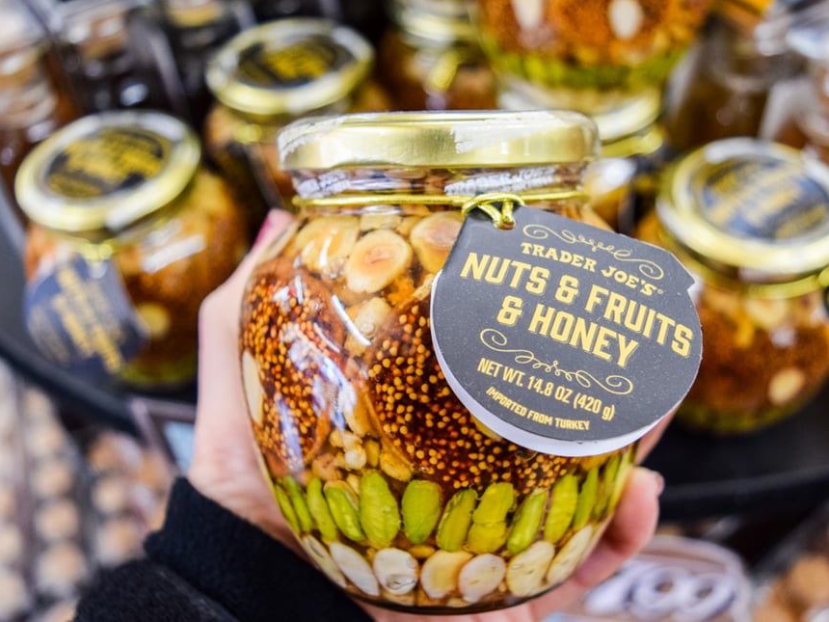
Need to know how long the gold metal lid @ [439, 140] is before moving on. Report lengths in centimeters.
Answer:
Somewhere around 7.2 centimeters.
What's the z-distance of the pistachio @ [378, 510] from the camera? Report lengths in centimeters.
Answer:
Roughly 29.0 centimeters from the viewpoint.
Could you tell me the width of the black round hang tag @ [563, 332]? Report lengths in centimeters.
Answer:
Maybe 6.0 centimeters.
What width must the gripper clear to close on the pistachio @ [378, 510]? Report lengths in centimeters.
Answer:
Something like 0.9 centimeters.
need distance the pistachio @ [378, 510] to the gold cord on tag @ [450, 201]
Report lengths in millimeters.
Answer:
They're about 73 millimeters apart.
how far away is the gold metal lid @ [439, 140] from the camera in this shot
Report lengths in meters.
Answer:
Estimated at 0.282 meters.
